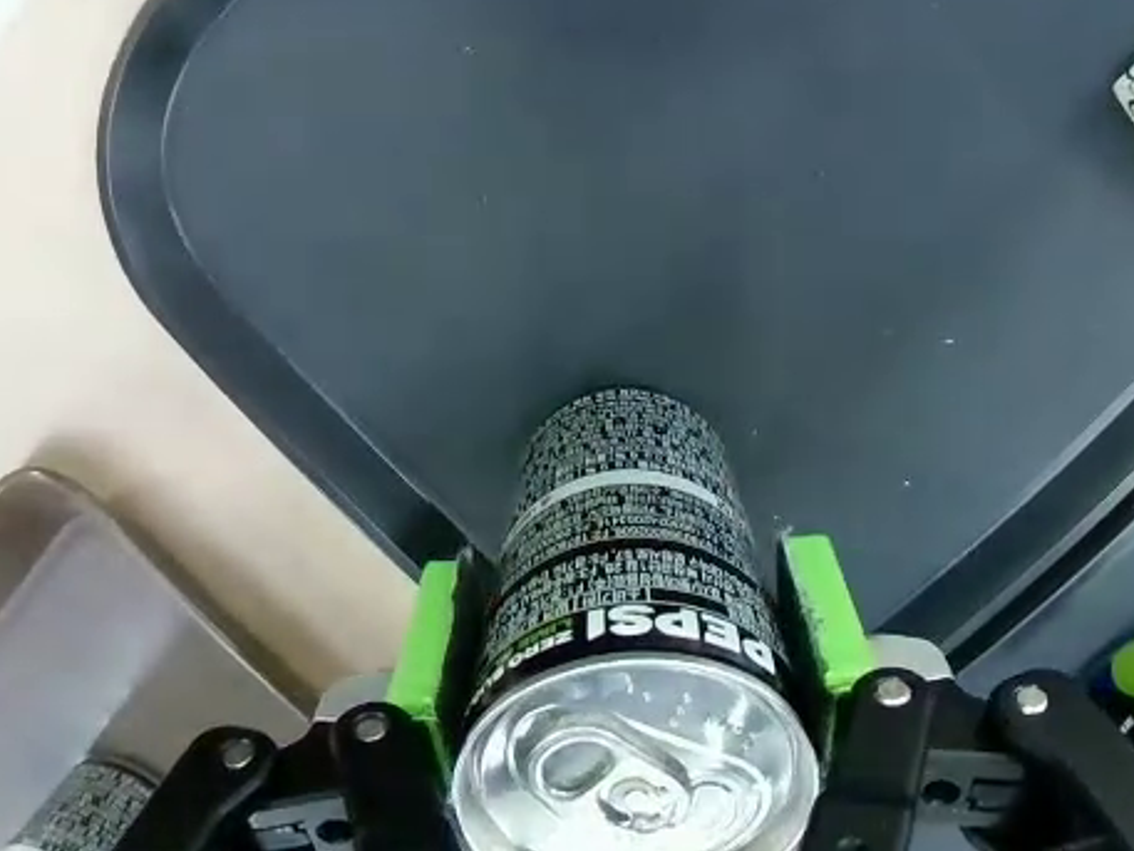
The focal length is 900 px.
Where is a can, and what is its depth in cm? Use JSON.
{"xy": [638, 760], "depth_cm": 9.9}
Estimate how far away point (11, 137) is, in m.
0.22
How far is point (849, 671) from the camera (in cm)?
10.4
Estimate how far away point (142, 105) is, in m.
0.21
